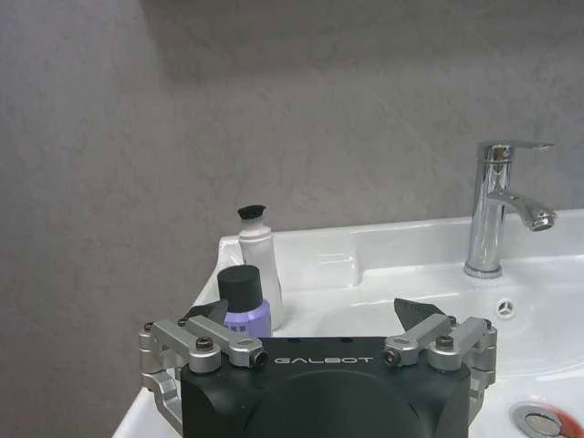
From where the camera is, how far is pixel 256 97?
521 millimetres

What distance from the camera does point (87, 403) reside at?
0.667m

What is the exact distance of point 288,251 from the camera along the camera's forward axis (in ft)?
1.775

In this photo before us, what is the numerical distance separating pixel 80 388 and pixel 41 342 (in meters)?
0.111

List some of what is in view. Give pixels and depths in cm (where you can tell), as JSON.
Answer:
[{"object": "black cap", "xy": [244, 307], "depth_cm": 27.2}, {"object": "white bottle", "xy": [258, 261]}]

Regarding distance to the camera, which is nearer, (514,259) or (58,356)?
(514,259)

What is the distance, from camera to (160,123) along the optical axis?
20.94 inches

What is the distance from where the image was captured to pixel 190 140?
1.764ft

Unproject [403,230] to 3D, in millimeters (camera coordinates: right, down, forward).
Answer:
(164, 8, 542)

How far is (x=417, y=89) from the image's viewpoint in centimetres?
51.2

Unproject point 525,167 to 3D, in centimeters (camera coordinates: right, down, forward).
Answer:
(34.7, -8.7, 53.8)

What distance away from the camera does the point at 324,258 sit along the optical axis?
0.532m

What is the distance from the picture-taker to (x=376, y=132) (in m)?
0.530

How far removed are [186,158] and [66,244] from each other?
0.828 ft

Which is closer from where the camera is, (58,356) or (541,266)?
(541,266)

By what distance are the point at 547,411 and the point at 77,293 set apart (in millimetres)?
709

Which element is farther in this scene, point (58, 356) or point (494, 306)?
point (58, 356)

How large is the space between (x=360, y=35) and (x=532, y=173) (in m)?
0.330
